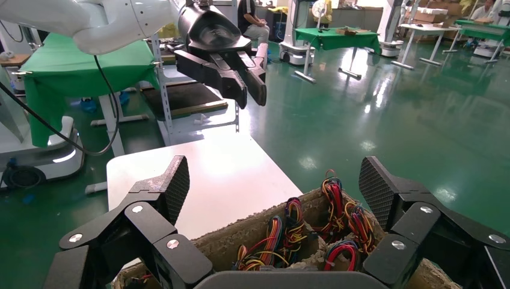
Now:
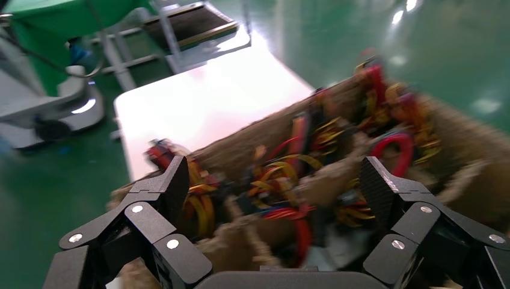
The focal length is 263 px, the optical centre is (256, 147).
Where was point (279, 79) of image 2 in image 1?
[261, 163]
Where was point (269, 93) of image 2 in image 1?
[250, 176]
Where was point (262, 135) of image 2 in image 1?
[245, 231]
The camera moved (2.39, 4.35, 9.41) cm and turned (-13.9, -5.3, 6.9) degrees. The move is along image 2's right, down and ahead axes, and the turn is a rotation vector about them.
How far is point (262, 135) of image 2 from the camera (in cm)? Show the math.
Same point in image 1: (245, 231)
Lens distortion: small
Corrected for the turn = (245, 231) rotated by (13.9, 5.3, -6.9) degrees = (275, 164)
Shift in y = 164 - 135 = 29 px
Pixels from centre = 164 - 147 = 17 px
Depth = (focal length · move down - pixels from centre · move ahead) / shift = (263 · 4.35 - 17 · 9.41) / 29 = (1144.05 - 159.97) / 29 = 984.08 / 29 = 33.9 cm
